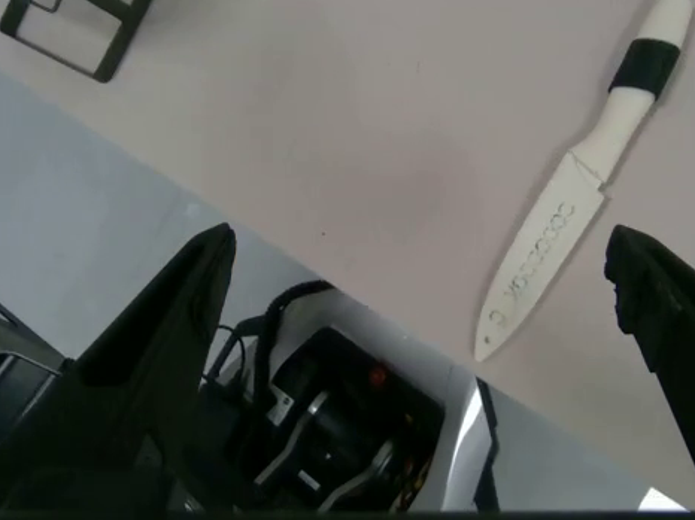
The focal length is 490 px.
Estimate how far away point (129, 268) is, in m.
1.317
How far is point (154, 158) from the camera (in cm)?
33.5
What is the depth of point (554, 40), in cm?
25.8
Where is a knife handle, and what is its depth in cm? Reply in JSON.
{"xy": [642, 75], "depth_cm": 23.5}
